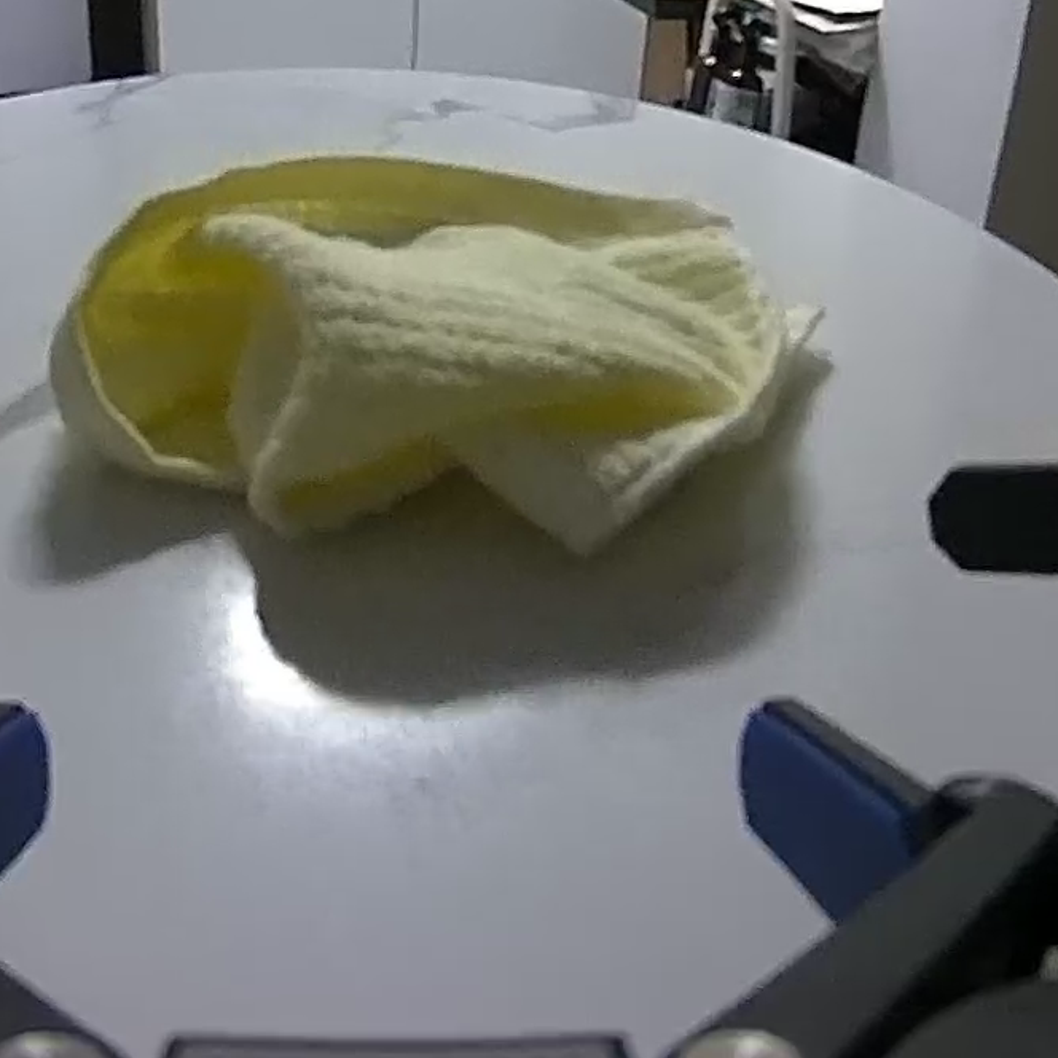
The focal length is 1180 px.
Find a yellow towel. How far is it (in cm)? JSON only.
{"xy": [322, 332], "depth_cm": 23.3}
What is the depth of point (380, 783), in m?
0.197
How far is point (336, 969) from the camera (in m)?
0.165
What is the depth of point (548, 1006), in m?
0.160
